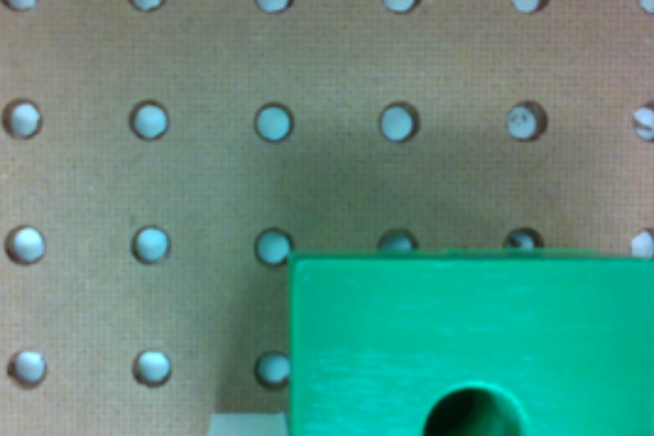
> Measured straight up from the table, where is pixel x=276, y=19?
0.0 centimetres
